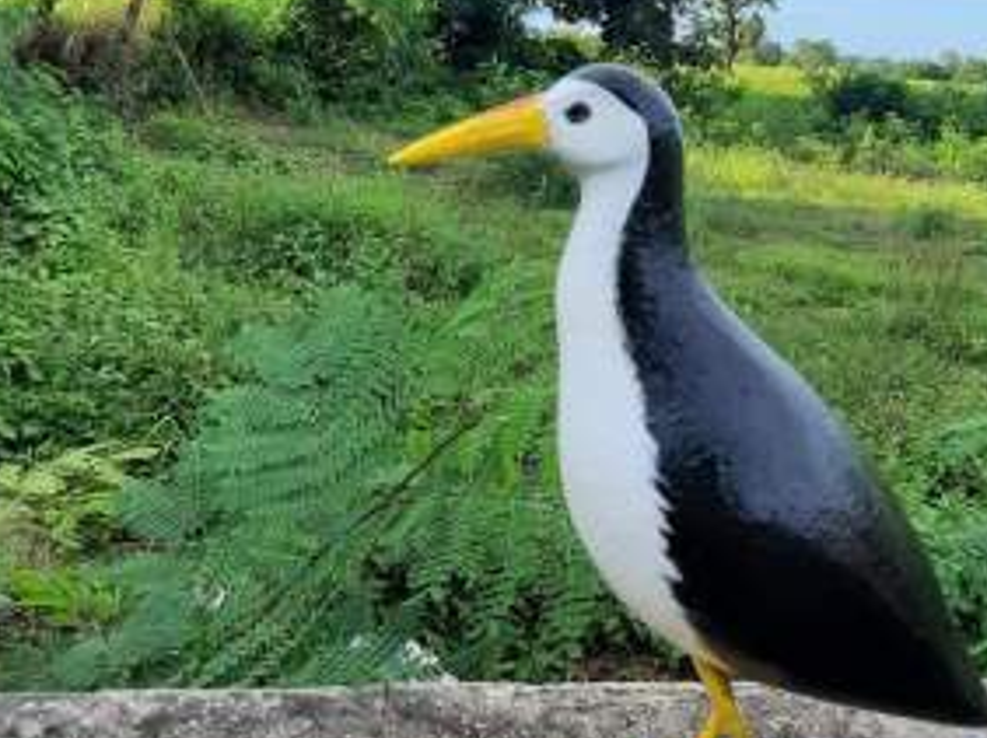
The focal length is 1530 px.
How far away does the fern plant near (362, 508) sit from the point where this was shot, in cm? around 186.3 cm
